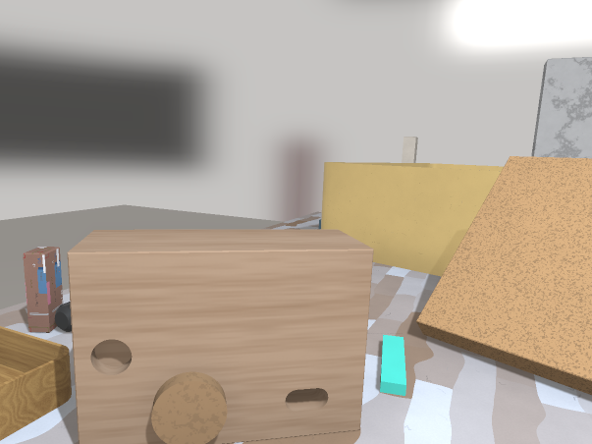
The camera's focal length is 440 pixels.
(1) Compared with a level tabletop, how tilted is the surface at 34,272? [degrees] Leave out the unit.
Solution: 90
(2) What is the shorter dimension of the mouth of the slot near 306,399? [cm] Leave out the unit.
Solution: 1.0
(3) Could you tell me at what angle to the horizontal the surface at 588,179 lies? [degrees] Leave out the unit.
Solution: 42
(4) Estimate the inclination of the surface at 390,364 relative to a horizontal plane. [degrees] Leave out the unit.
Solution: 0
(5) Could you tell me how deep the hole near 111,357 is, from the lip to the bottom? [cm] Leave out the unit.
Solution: 0.7
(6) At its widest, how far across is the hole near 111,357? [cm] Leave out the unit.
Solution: 1.5
